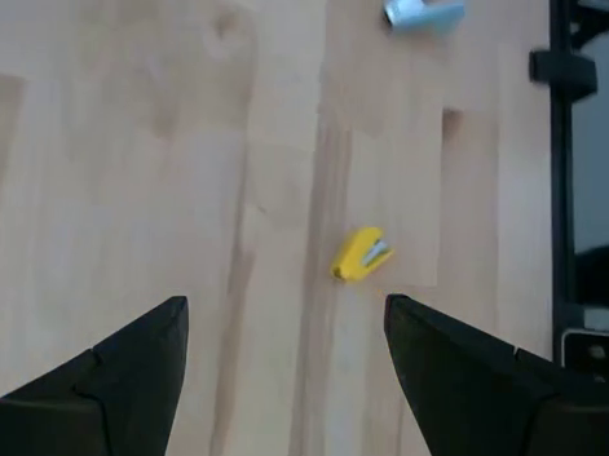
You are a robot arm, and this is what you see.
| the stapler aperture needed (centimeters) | 2.5 |
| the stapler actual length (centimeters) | 4.0 |
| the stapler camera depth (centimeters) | 25.8 |
